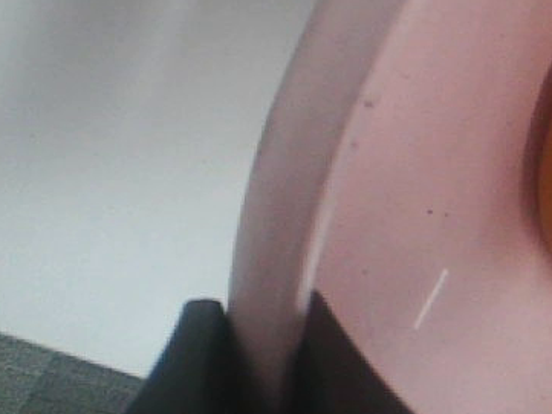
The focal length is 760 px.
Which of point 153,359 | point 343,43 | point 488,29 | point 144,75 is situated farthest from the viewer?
point 153,359

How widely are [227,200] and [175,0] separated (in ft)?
0.228

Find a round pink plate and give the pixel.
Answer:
[419, 196]

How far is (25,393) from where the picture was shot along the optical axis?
3.516 ft

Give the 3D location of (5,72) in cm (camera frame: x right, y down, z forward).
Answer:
(-7.1, -3.5, 19.7)

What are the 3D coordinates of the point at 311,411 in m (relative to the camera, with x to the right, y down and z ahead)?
(0.004, 0.024, 0.093)

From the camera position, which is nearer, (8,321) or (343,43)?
(343,43)

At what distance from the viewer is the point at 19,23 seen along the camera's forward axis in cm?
19.3

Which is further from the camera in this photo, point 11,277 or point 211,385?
point 11,277

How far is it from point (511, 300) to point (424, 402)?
0.034m

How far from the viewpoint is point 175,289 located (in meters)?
0.255

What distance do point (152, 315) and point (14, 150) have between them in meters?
0.077

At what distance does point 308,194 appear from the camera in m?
0.091

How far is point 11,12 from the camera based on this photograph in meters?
0.191

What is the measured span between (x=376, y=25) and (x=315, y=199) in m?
0.021

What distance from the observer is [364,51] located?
87mm

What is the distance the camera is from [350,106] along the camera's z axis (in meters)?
0.086

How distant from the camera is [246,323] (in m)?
0.102
